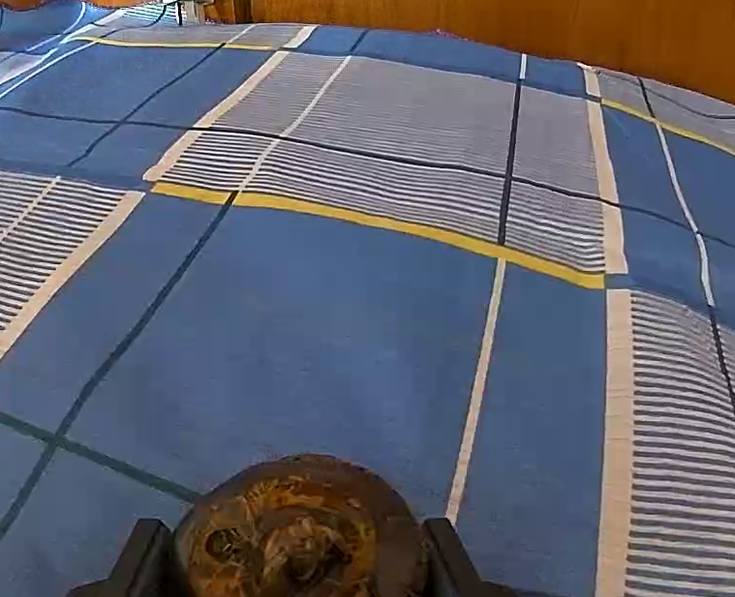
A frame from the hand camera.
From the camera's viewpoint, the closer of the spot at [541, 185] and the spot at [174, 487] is the spot at [174, 487].
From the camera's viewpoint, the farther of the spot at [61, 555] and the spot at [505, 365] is the spot at [505, 365].
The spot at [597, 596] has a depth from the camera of 10.8 centimeters.
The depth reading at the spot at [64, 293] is 16.7 centimeters.
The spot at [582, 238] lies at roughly 20.2 centimeters from the camera.
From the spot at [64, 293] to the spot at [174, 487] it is 8.1 centimeters.
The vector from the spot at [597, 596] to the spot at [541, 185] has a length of 15.8 centimeters.
